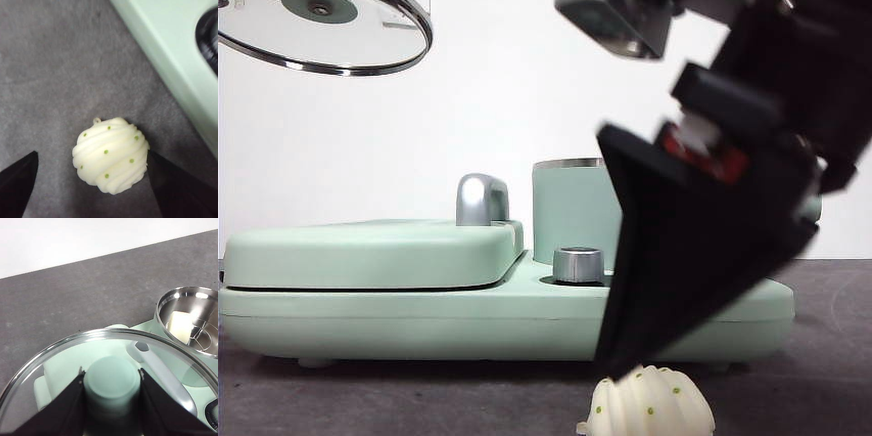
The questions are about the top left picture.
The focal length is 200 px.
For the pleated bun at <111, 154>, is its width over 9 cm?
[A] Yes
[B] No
[B] No
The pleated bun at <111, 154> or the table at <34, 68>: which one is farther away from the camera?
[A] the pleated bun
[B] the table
[B] the table
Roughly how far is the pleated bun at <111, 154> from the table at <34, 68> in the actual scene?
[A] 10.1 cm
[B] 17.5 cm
[A] 10.1 cm
